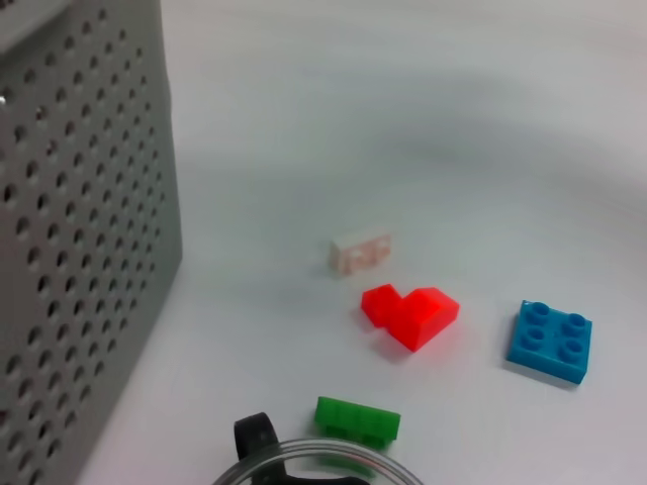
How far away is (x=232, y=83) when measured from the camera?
1.487ft

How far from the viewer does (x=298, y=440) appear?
0.767 feet

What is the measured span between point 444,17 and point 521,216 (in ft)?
0.936

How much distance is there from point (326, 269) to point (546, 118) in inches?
8.78

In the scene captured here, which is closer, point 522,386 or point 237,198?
point 522,386

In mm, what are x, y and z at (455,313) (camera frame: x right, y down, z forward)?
(64, 31, 284)

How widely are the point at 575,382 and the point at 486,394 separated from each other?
40 millimetres

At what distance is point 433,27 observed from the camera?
543mm

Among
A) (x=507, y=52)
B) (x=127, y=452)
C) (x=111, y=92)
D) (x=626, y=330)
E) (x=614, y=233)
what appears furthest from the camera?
(x=507, y=52)

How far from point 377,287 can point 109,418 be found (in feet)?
0.418

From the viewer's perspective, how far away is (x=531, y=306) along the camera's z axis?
0.282 m

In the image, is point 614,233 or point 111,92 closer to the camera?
point 111,92

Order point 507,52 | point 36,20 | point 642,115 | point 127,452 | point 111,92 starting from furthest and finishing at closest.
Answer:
1. point 507,52
2. point 642,115
3. point 127,452
4. point 111,92
5. point 36,20

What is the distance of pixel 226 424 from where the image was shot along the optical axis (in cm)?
24.3

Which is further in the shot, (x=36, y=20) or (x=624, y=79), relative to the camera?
(x=624, y=79)

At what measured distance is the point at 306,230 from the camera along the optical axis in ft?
1.093

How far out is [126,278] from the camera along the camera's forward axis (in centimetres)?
22.5

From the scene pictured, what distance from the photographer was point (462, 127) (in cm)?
42.0

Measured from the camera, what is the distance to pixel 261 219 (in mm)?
339

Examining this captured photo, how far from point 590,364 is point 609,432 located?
34 mm

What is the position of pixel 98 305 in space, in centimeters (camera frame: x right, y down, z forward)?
(-7.4, 2.0, 21.0)

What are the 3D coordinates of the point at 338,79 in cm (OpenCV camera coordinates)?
(1.6, -12.6, 46.6)

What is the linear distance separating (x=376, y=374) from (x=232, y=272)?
0.090 metres
